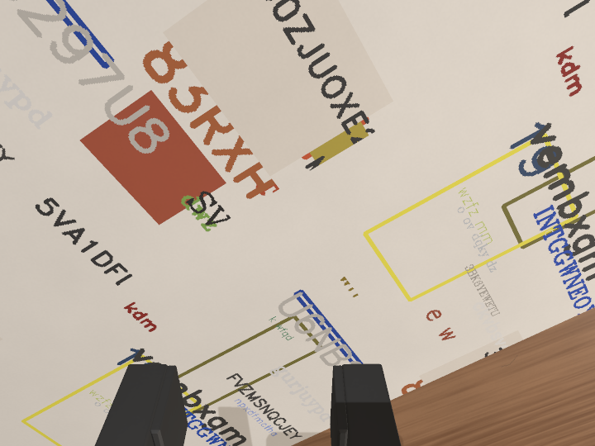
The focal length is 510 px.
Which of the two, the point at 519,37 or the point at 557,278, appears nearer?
the point at 519,37

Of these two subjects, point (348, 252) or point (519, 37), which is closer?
point (519, 37)

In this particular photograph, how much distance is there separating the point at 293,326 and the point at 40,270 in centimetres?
9.2

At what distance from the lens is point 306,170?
16.1cm

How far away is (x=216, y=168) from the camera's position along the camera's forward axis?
0.158 meters

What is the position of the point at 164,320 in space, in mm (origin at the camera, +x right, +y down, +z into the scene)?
(-50, 37, 189)

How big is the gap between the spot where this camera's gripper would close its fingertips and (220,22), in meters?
0.097

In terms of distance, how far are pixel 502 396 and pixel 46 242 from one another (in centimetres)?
19.6

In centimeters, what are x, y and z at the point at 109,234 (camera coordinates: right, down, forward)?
(-6.2, 0.4, 16.8)

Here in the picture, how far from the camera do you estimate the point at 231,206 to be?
16.5 centimetres

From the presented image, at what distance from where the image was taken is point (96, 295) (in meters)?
0.181

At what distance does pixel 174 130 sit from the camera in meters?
0.151

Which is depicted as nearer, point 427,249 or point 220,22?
point 220,22

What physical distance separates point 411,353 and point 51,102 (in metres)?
0.158

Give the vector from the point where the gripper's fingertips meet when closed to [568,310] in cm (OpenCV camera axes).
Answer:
(11.6, -0.7, 7.7)

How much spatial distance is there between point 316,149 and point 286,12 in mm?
41

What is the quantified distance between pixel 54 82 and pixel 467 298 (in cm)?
15.8

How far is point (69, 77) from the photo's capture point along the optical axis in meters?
0.141

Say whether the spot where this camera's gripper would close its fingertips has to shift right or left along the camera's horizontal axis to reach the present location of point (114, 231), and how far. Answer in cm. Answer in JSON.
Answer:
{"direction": "left", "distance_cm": 5.1}

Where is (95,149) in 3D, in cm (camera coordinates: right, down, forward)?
(-6.1, -2.2, 15.3)

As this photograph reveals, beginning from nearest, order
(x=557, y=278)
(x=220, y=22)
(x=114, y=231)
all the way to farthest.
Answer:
1. (x=220, y=22)
2. (x=114, y=231)
3. (x=557, y=278)

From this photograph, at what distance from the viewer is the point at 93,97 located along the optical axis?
144 millimetres

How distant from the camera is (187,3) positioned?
133 mm

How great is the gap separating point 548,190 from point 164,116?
12.7 cm

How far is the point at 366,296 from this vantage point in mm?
189

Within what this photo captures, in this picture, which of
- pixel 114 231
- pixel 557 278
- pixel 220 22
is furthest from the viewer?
pixel 557 278
